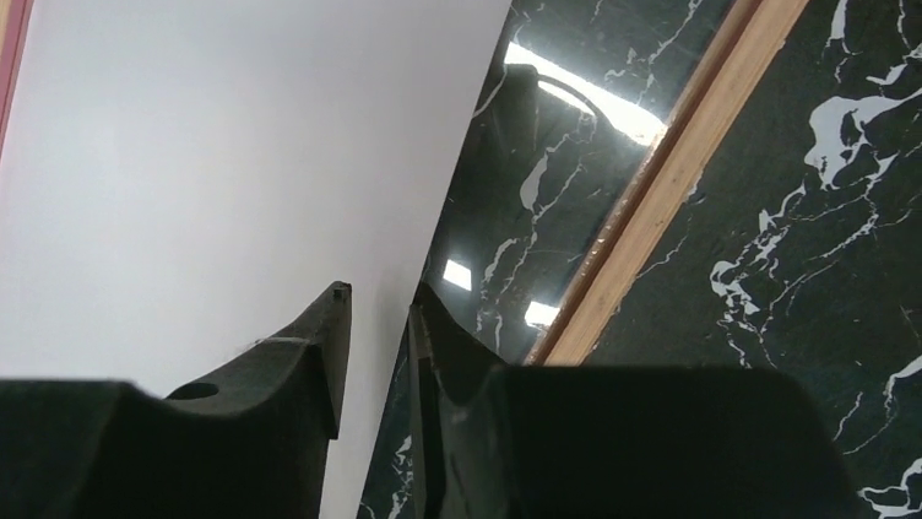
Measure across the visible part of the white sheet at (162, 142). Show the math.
Physical size ≈ 23.2 cm
Opposite edges: (15, 98), (434, 225)
Size in pixels = √((434 - 15)² + (225 - 98)²) = 438 px
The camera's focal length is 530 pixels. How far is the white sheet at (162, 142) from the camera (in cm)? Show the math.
Depth = focal length · physical size / size in pixels = 530 · 23.2 / 438 = 28.1 cm
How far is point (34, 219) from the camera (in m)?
0.30
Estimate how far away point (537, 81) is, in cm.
24.2
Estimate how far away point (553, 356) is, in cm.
25.8
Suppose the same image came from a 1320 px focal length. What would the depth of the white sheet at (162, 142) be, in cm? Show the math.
Depth = focal length · physical size / size in pixels = 1320 · 23.2 / 438 = 69.9 cm
